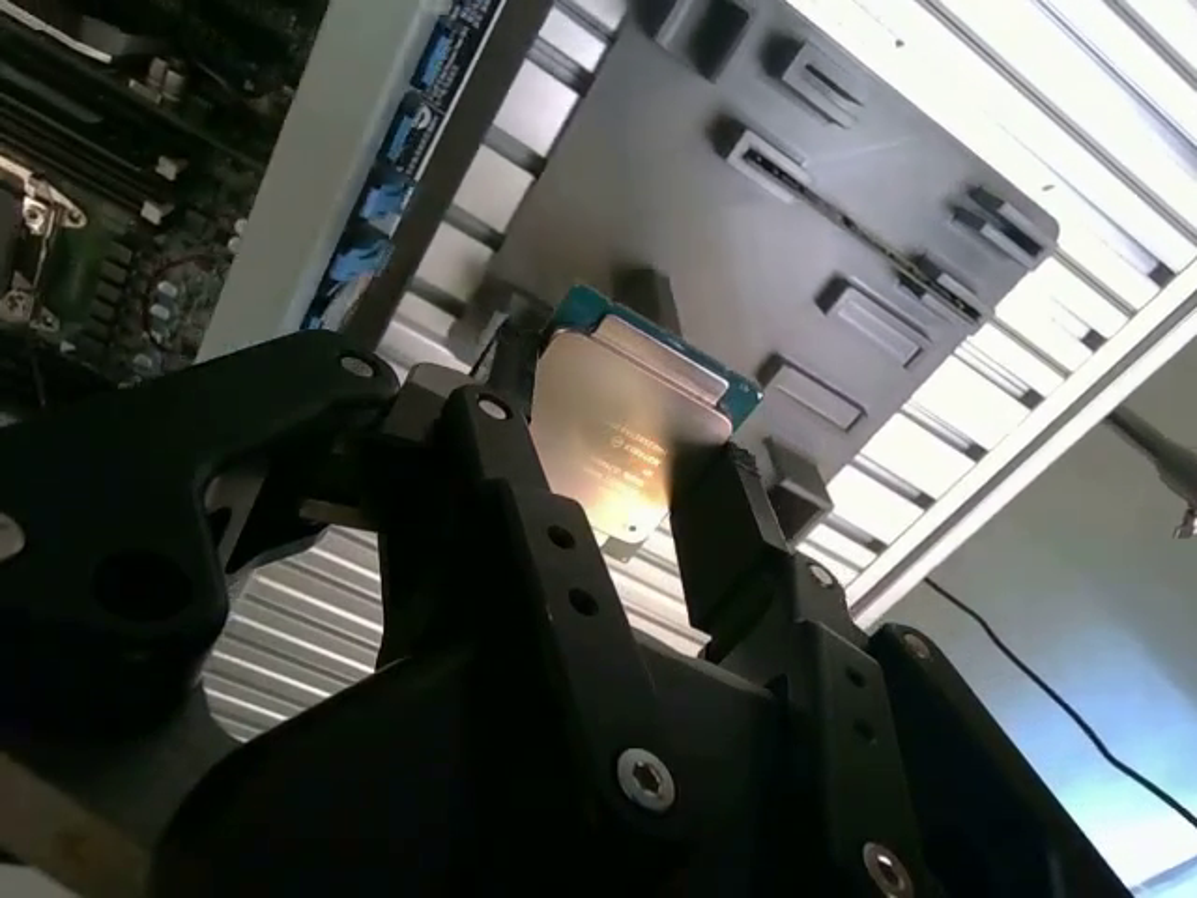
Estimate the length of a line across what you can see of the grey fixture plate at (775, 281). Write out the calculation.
True span: about 21.5 cm
Edges: (582, 103), (955, 346)
Apparent span = sqrt((955 - 582)^2 + (346 - 103)^2) = 445 px
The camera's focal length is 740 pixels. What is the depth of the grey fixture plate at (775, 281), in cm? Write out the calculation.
Depth = focal length * true span / apparent span = 740 * 21.5 / 445 = 35.8 cm
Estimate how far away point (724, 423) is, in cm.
14.5
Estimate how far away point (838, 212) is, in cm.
33.3
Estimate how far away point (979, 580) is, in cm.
157.8
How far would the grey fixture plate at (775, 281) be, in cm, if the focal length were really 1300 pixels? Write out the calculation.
Depth = focal length * true span / apparent span = 1300 * 21.5 / 445 = 62.8 cm
